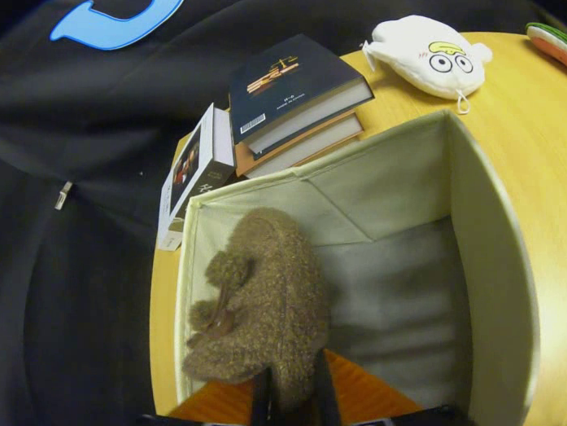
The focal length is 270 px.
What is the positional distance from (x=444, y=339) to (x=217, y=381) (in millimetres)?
209

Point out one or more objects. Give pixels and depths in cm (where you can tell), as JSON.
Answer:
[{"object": "small white carton", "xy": [195, 173], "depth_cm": 37.5}, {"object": "white plush toy", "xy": [428, 54]}, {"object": "open cream fabric storage box", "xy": [492, 270], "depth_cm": 11.4}, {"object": "fuzzy brown shoe", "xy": [264, 303]}]

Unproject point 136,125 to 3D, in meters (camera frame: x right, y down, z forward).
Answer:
(-0.439, -0.316, 0.679)

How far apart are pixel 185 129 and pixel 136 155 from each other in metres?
0.20

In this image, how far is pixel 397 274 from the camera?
24.5cm

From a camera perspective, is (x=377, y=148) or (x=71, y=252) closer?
(x=377, y=148)

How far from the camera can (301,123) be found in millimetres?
288

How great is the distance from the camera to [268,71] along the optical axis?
1.173 ft

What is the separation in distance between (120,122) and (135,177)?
0.868 ft

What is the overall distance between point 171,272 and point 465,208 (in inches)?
19.77

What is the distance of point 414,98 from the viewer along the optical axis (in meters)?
0.34

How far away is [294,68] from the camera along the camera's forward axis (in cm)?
32.1

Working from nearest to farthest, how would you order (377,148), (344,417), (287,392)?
(344,417) < (287,392) < (377,148)

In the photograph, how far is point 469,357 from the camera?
0.541ft

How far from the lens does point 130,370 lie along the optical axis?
616 millimetres

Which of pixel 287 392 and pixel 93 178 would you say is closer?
pixel 287 392

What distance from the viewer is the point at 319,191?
0.608ft

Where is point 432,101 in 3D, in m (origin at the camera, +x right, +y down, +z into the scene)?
(0.215, -0.200, 0.321)
